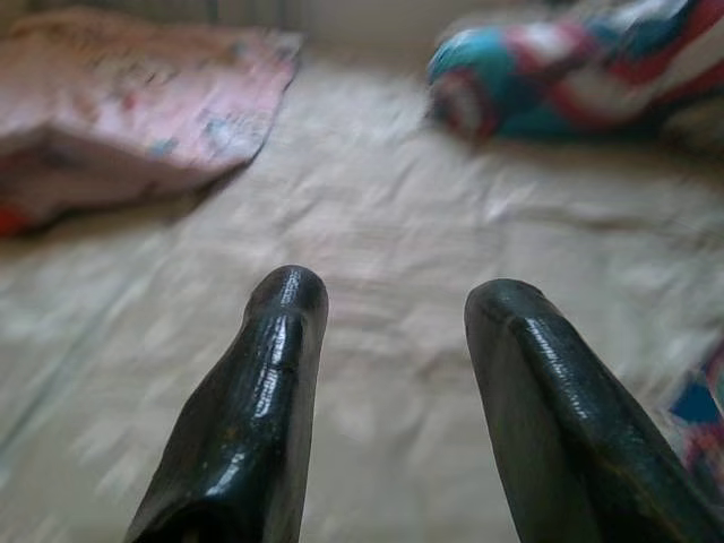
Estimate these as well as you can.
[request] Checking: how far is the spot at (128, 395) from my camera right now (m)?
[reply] 0.361 m
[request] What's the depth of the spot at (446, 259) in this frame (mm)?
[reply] 557 mm
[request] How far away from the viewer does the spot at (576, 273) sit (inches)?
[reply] 22.1 in
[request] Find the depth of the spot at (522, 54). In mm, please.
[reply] 804 mm
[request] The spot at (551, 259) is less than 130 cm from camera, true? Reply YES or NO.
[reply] YES
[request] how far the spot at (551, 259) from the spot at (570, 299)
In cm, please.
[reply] 7.6 cm
